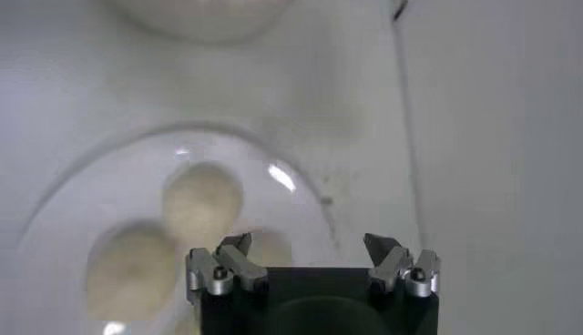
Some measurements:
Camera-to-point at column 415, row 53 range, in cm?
45.4
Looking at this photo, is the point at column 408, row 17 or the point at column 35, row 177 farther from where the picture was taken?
point at column 408, row 17
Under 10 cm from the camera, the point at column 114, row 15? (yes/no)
No
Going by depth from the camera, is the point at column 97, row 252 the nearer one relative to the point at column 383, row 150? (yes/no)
Yes
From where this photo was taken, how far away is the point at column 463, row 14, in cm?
42.8
